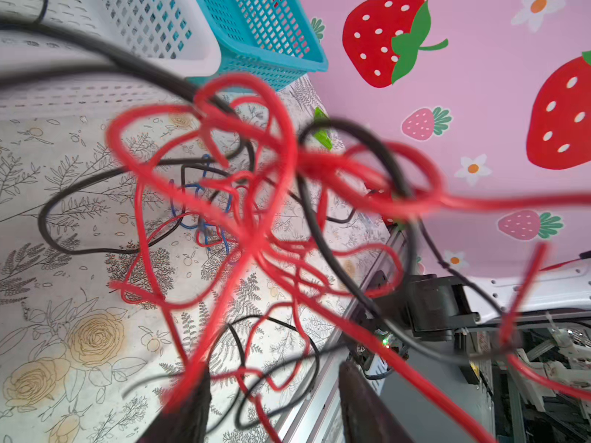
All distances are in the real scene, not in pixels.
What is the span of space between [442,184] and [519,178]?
0.128m

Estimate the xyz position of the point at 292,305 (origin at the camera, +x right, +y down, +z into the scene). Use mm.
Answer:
(-6, 108, 336)

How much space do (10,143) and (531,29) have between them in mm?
715

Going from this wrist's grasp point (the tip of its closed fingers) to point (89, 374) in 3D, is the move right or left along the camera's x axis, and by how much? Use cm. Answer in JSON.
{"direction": "left", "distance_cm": 15.1}

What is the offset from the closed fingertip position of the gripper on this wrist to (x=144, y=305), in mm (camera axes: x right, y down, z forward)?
(-131, 19, 122)

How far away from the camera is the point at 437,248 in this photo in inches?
25.71

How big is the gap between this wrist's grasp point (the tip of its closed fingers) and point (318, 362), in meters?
0.275

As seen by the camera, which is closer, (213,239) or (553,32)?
(213,239)

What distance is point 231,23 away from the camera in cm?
45.8

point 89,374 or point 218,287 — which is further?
point 218,287

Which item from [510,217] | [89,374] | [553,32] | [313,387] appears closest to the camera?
[89,374]

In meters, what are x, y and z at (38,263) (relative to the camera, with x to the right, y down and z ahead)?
(-0.197, 0.030, 0.175)

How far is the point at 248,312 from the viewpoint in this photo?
28.7 cm

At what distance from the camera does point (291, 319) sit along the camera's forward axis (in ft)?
1.081

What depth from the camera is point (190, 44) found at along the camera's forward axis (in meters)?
0.241

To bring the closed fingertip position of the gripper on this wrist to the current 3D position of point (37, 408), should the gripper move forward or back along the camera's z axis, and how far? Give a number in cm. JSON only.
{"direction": "forward", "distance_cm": 5.8}

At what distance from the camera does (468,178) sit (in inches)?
22.39

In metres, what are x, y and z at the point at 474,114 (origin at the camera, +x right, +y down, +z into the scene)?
(0.352, -0.198, 0.527)

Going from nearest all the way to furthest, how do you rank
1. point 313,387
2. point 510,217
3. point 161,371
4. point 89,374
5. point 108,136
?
point 89,374 < point 161,371 < point 108,136 < point 313,387 < point 510,217

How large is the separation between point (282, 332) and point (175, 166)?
231mm

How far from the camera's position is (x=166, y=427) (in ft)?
0.196

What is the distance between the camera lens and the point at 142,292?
0.703 ft

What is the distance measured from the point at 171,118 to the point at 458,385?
79.4 centimetres

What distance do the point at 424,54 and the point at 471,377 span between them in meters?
0.712

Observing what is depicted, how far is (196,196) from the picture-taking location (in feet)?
0.850

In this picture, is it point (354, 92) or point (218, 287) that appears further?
point (354, 92)

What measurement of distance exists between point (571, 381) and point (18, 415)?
4.769 feet
